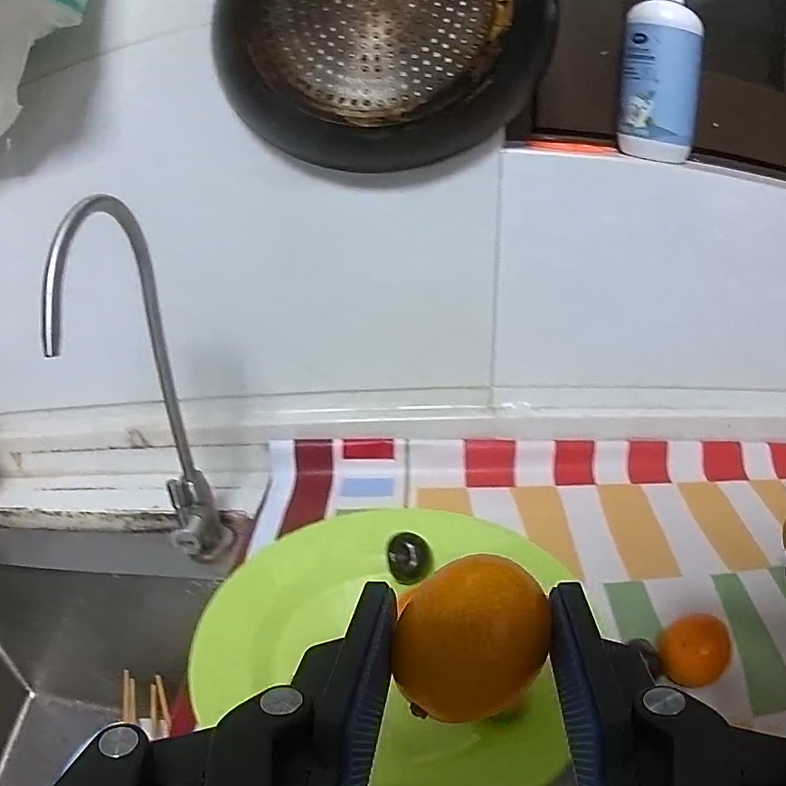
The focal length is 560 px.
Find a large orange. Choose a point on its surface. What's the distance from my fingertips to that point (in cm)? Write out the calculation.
Where the fingertips would meet: at (469, 601), depth ≈ 13.1 cm
Large orange: at (469, 639), depth ≈ 10.3 cm
Forward = object depth - fingertip depth = 10.3 - 13.1 = -2.8 cm
Right of the fingertips ≈ 0.0 cm
Down from the fingertips ≈ 0.0 cm
Total distance = √(forward² + right² + down²) = √((-2.8)² + 0.0² + 0.0²) = 2.8 cm
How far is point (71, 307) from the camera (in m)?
0.366
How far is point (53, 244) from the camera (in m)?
0.174
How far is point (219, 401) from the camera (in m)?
0.425
